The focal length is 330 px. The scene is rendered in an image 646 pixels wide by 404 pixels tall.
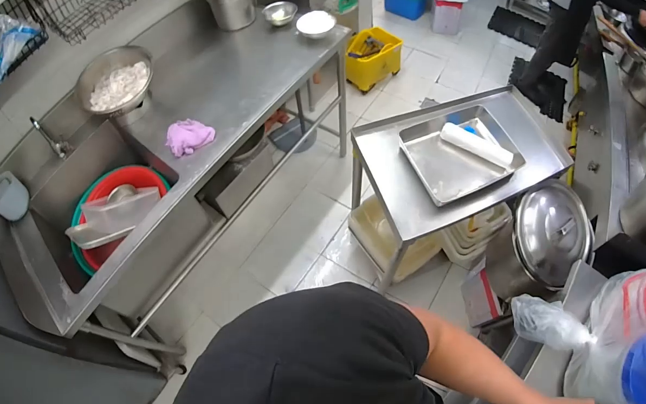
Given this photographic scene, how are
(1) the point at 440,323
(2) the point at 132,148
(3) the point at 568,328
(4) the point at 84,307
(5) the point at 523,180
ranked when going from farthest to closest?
1. (2) the point at 132,148
2. (5) the point at 523,180
3. (4) the point at 84,307
4. (3) the point at 568,328
5. (1) the point at 440,323

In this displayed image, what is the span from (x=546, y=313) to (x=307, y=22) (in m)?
1.28

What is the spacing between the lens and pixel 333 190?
1.86 meters

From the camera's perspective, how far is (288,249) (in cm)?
174.5

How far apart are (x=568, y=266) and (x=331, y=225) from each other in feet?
3.93

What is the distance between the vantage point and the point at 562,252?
877mm

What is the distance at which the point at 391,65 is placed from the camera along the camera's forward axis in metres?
2.10

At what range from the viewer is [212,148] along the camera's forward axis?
988mm

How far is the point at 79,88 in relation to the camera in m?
0.95

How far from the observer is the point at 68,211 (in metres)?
1.06

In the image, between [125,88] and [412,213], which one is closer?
[412,213]

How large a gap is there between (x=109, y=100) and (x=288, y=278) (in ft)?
3.87

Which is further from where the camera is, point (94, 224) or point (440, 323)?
point (94, 224)

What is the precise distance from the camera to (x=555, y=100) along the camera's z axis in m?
2.04

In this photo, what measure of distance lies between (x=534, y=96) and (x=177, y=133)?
2357 mm

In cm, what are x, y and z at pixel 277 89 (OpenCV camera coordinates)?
(-15.8, -38.9, 110.5)

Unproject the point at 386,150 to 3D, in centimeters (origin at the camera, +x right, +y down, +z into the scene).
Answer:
(20.1, -15.7, 102.5)

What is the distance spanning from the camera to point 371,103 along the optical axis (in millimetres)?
2199

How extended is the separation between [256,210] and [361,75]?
43.20 inches

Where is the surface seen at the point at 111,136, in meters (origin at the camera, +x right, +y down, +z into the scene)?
(-0.839, -0.230, 1.110)

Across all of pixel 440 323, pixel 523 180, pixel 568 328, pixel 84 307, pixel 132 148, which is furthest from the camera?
pixel 132 148

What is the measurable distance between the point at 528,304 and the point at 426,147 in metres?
0.60
